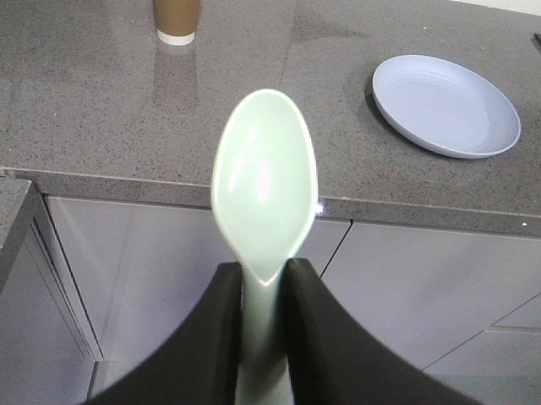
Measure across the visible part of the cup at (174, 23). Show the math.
Actual size ≈ 6.6 cm
Edges: (155, 23), (198, 23)
Size in the image = 198 - 155 = 43 px
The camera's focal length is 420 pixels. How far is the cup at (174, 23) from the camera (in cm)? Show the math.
Distance = focal length · actual size / size in the image = 420 · 6.6 / 43 = 64.5 cm
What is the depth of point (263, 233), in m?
0.128
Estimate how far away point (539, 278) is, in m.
0.690
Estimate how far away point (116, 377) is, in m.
1.102
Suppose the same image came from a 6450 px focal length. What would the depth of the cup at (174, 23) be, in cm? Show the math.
Distance = focal length · actual size / size in the image = 6450 · 6.6 / 43 = 990.0 cm
